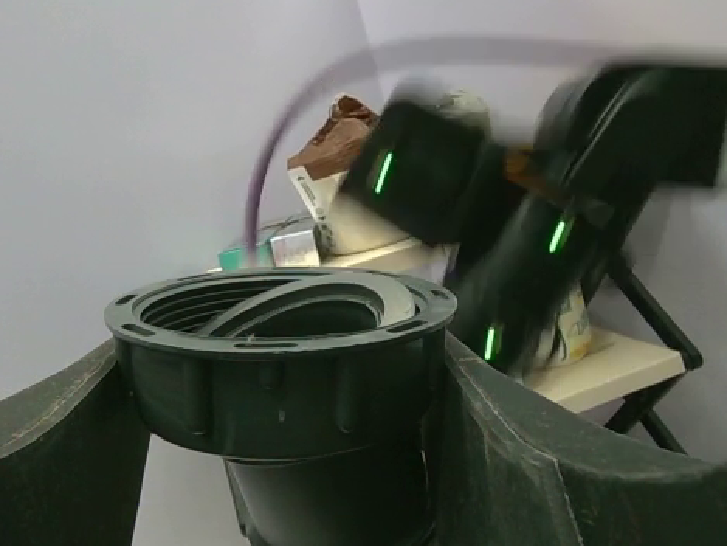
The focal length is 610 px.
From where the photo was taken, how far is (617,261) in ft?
2.488

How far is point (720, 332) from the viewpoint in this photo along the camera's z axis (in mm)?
790

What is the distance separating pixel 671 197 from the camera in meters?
0.773

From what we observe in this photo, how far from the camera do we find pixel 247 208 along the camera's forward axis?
0.824 m

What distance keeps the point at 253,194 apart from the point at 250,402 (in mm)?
752

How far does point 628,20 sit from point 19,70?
707mm

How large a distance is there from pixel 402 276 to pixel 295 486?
0.179 ft

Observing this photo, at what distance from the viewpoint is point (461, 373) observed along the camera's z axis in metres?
0.112

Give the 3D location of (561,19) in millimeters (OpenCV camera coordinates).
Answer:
(250, -321, 781)

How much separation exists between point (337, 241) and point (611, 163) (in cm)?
40.6

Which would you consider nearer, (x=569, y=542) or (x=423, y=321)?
(x=569, y=542)

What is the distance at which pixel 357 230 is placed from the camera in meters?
0.629

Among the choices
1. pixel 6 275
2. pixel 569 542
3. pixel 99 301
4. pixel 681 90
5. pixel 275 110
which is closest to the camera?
pixel 569 542

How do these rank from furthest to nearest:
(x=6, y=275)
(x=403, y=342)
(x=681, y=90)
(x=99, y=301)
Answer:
(x=99, y=301)
(x=6, y=275)
(x=681, y=90)
(x=403, y=342)

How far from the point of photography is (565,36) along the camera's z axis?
785 mm

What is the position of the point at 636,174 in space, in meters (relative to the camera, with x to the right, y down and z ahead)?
(0.115, -0.042, 0.266)

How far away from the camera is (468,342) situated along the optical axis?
30.3cm

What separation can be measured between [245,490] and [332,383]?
0.033 metres

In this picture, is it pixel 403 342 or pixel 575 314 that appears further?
pixel 575 314

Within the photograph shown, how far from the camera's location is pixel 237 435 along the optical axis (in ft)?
0.318

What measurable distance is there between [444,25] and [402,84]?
114 millimetres

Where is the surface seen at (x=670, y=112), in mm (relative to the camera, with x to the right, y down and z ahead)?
(127, -67, 259)

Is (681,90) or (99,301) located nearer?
(681,90)
